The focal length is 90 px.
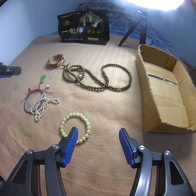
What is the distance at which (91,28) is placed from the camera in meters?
0.306

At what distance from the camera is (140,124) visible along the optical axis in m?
0.168

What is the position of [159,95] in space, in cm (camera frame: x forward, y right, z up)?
(20.0, 15.6, 0.8)

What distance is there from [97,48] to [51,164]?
0.376 meters

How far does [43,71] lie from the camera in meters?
0.258

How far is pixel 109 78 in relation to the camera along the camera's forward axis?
0.233m

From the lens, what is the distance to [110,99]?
0.198 meters

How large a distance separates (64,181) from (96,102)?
0.568ft

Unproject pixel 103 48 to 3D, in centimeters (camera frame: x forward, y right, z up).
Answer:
(32.8, 2.2, 19.5)

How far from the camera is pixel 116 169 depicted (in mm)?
123

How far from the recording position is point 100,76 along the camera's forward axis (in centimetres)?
23.8

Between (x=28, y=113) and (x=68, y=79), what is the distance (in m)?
0.136

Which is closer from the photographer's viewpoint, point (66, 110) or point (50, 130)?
point (50, 130)

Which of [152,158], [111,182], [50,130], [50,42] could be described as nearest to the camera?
[152,158]

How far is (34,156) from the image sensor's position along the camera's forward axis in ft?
0.185

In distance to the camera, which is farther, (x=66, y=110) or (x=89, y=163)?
(x=66, y=110)

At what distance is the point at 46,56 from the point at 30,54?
14.8cm
